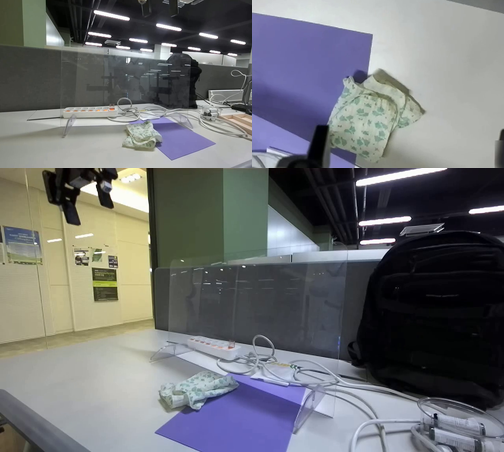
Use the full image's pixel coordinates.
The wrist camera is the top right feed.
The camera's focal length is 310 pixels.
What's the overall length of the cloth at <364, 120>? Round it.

~19 cm.

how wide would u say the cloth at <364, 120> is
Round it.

~13 cm.

